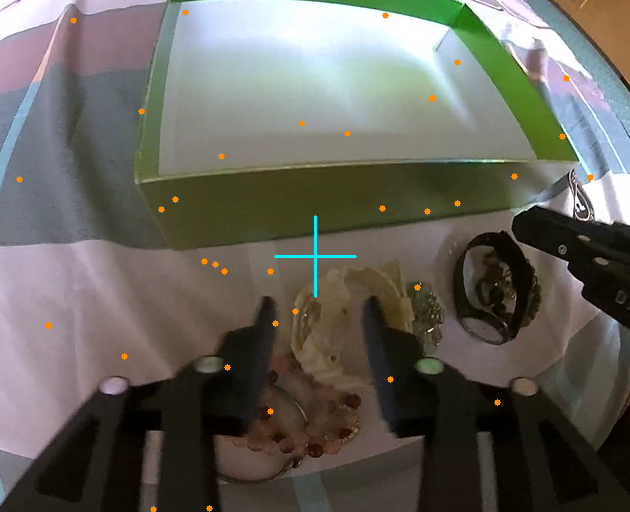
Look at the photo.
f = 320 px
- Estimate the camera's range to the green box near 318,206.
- 14.8 centimeters
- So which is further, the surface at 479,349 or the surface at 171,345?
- The surface at 479,349
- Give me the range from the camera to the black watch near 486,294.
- 19.6 centimeters
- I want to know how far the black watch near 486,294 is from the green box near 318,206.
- 13.4 centimeters
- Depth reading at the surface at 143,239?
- 16.1 centimeters
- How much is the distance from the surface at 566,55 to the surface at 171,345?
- 88.0 centimeters
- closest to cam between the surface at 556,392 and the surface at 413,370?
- The surface at 413,370
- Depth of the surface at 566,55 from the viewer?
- 46.2 centimeters
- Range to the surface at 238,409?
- 6.8 centimeters
